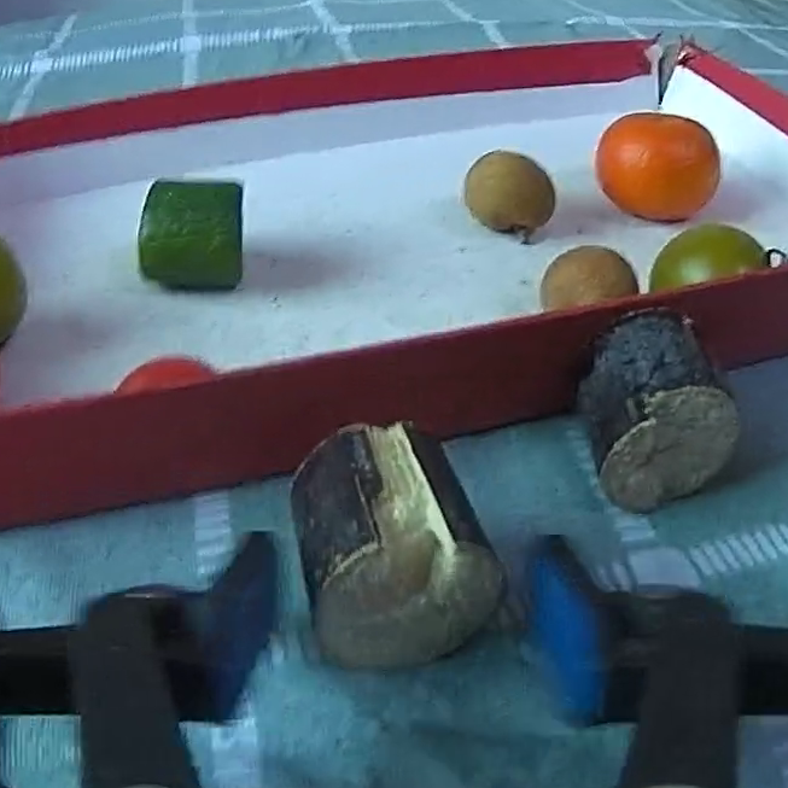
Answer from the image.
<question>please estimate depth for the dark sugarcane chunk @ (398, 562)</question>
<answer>The distance from the camera to the dark sugarcane chunk @ (398, 562) is 13.7 cm.</answer>
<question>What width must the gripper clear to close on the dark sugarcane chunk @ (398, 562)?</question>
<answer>The dark sugarcane chunk @ (398, 562) is roughly 2.9 cm across.</answer>
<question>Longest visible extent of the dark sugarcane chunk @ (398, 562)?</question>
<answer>Physically, the dark sugarcane chunk @ (398, 562) is about 4.2 cm in length.</answer>
